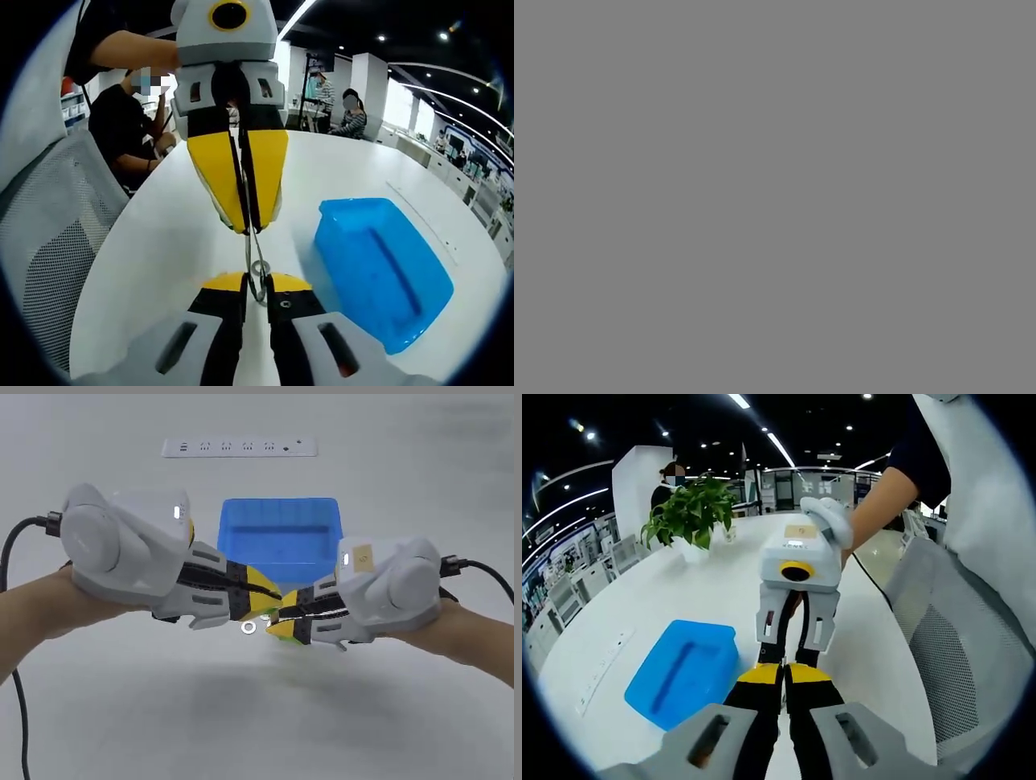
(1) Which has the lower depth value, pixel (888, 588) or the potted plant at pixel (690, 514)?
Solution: Pixel (888, 588)
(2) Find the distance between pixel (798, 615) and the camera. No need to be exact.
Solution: 0.32 metres
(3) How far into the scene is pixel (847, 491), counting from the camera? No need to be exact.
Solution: 4.95 metres
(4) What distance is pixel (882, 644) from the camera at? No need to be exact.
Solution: 0.23 metres
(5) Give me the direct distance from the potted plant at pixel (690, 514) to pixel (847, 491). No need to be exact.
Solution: 6.04 metres
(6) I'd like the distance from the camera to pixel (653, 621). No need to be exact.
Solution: 0.31 metres
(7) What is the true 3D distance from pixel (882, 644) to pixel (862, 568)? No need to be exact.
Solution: 0.29 metres
